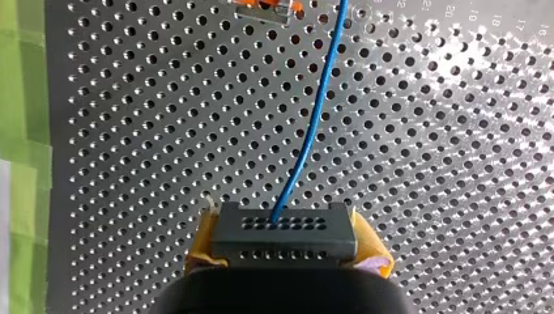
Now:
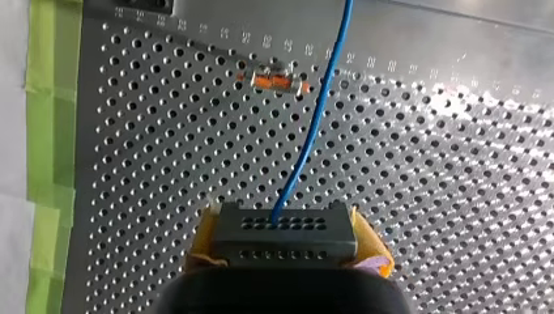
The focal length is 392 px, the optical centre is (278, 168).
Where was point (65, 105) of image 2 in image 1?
[33, 51]
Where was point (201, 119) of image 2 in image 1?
[185, 66]
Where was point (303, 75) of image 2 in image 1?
[300, 11]
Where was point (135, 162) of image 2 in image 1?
[114, 116]
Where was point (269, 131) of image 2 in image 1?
[262, 80]
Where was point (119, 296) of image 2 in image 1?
[106, 260]
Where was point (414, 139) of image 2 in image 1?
[424, 89]
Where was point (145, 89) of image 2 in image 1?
[121, 31]
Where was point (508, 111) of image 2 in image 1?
[532, 56]
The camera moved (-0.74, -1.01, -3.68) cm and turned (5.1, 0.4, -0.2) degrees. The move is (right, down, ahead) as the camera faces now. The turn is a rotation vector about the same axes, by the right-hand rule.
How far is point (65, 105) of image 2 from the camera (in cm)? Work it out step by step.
Match in image 1: (33, 51)
Lens distortion: small
Corrected for the turn = (33, 51) rotated by (-5.1, -0.4, 0.2) degrees = (35, 87)
Parallax in x = 35 - 65 = -30 px
Pixels from centre = 35 - 278 = -243 px
Depth = (focal length · move right - pixels from centre · move ahead) / parallax = (392 · (-0.74) - (-243) · (-3.68)) / (-30) = (-290.08 - 894.24) / (-30) = -1184.32 / (-30) = 39.5 cm
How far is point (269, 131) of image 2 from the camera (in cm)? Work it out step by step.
Match in image 1: (262, 80)
Lens distortion: small
Corrected for the turn = (262, 80) rotated by (-5.1, -0.4, 0.2) degrees = (260, 116)
Parallax in y = 116 - 131 = -15 px
Pixels from centre = 116 - 168 = -52 px
Depth = (focal length · move down - pixels from centre · move ahead) / parallax = (392 · (-1.01) - (-52) · (-3.68)) / (-15) = (-395.92 - 191.36) / (-15) = -587.28 / (-15) = 39.2 cm
